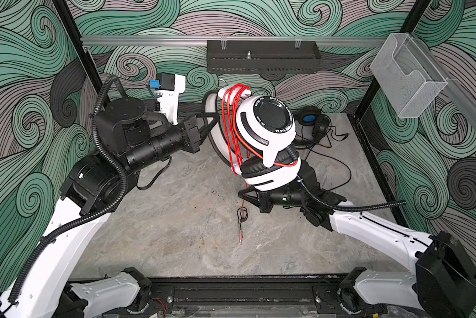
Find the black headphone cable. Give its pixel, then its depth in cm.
(346, 135), 117.3 cm
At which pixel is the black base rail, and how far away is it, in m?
(325, 293), 0.748 m
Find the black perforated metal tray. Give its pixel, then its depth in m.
(288, 57), 0.992 m
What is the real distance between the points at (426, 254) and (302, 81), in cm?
85.1
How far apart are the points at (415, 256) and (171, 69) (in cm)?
98.0
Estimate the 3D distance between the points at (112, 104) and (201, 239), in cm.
62.6
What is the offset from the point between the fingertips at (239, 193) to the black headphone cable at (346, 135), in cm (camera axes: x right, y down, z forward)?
51.0, -17.7, 40.9
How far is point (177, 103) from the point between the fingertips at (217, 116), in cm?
10.4
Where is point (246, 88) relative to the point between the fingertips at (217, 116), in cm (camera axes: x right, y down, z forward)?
5.3, -3.9, -9.8
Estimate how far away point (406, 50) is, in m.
0.916
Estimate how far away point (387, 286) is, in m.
0.544
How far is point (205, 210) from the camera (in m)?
0.939
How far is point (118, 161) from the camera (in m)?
0.381
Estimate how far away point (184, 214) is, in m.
0.926
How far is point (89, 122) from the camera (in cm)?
108.6
